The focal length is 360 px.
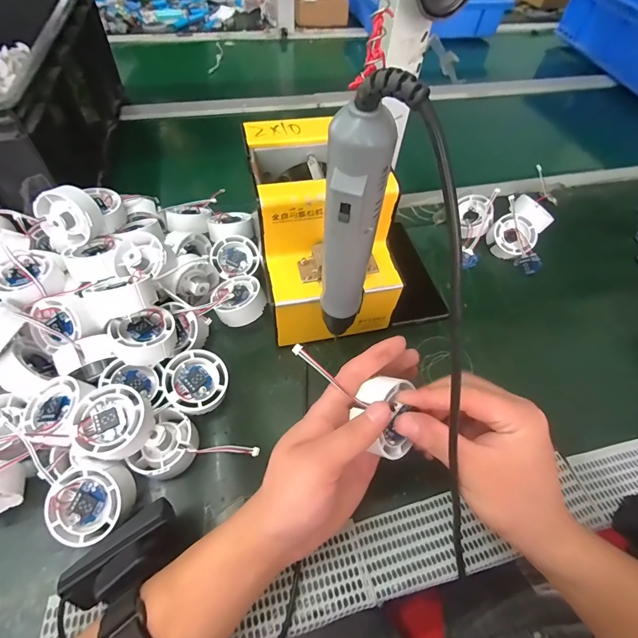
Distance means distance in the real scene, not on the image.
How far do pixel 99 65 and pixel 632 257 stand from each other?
0.857 m

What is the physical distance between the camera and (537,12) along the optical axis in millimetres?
1122

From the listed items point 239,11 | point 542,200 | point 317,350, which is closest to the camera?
point 317,350

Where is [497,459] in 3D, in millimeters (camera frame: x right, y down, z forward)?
(110, 87, 224)

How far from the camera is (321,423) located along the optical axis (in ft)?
0.748

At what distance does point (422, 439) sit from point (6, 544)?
0.327 meters

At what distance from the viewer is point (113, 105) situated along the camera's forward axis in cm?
63.0

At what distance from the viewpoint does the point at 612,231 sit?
521 mm

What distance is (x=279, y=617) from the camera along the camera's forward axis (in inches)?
9.91

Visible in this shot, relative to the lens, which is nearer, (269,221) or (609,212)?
(269,221)

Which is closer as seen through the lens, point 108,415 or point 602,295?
point 108,415

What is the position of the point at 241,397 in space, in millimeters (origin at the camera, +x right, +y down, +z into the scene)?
(-75, 76, 353)

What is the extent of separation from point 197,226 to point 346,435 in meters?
0.335

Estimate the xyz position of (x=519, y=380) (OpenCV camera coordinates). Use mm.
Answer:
(252, 78, 455)

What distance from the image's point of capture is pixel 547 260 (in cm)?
47.3

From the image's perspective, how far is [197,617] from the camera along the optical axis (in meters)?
0.206

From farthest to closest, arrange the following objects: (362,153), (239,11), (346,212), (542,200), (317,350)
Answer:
1. (239,11)
2. (542,200)
3. (317,350)
4. (346,212)
5. (362,153)

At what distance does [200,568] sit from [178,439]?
11.4 centimetres

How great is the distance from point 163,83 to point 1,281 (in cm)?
98.1

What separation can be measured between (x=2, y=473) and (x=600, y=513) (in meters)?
0.473

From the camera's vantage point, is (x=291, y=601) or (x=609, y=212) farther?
(x=609, y=212)

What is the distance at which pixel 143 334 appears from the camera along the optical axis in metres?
0.320

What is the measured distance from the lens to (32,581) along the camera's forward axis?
263mm
